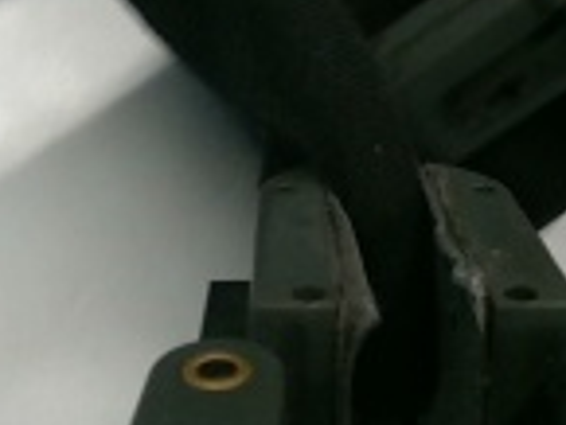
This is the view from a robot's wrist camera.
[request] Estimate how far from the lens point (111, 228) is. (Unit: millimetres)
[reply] 154
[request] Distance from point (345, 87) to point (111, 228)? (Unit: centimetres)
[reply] 7.0
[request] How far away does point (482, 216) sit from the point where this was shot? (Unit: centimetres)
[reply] 9.0
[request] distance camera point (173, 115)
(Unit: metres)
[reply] 0.167
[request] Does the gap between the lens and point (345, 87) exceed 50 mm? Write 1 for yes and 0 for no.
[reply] 1
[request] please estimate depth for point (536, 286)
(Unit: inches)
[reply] 3.0
